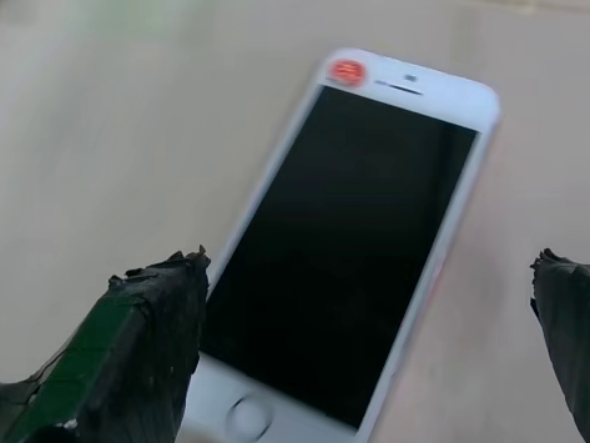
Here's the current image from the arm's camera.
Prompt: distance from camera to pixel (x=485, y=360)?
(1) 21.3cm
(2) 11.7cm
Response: 2

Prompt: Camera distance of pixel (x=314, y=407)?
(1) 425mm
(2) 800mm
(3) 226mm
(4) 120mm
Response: 4

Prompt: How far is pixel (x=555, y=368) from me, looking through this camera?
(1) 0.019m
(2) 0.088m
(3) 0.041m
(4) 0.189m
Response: 2

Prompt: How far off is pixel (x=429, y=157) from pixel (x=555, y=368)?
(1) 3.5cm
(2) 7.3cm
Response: 2

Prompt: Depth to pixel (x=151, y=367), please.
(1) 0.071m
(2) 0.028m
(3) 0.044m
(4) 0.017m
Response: 1

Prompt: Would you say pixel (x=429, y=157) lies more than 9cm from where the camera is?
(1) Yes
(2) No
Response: 1

